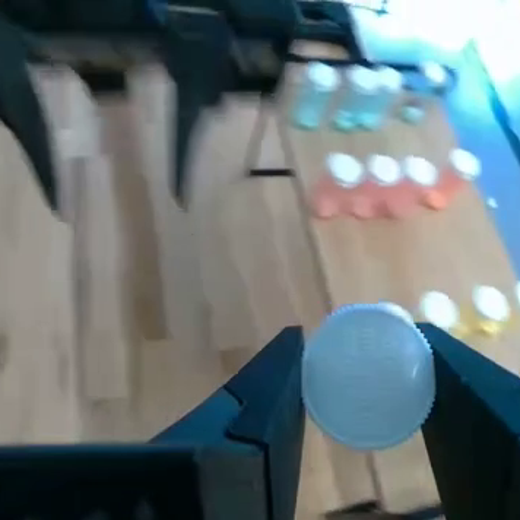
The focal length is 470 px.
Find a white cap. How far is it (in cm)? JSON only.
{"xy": [368, 364], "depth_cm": 8.8}
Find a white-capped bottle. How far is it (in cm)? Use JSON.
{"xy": [319, 75], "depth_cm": 41.2}
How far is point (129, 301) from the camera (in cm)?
47.9
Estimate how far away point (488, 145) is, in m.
2.123
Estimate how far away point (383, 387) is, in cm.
8.7
